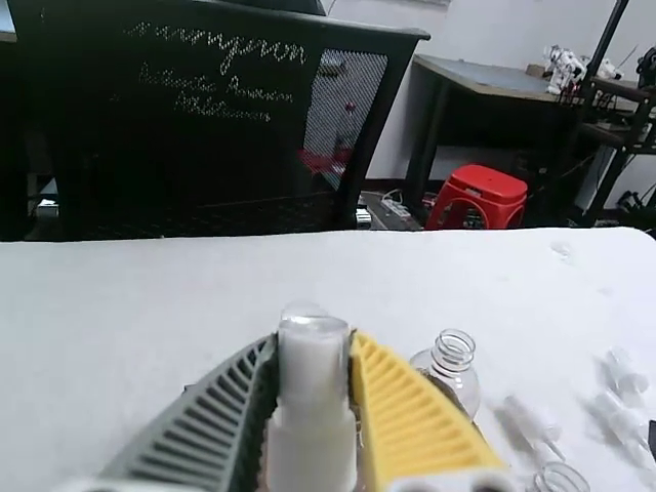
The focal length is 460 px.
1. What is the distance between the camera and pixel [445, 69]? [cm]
Roughly 201.7 centimetres
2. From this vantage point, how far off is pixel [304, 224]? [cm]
Roughly 81.7 centimetres
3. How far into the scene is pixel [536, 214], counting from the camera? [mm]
Roughly 2032 millimetres
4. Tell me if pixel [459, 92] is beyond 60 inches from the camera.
Yes
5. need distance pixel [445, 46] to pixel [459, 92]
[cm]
Roughly 22.5 centimetres
